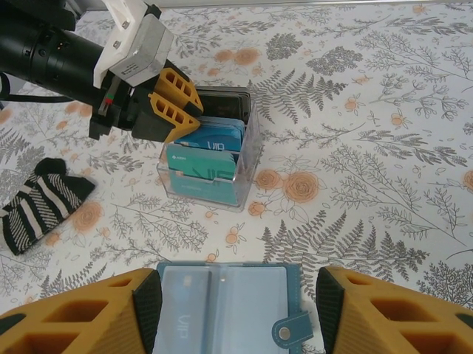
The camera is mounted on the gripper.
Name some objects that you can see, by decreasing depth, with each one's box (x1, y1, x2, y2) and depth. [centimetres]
- teal card: [166, 144, 238, 205], 33.5 cm
- clear plastic box: [157, 102, 262, 212], 32.7 cm
- blue card holder: [153, 262, 313, 354], 29.0 cm
- blue card: [153, 267, 211, 354], 28.9 cm

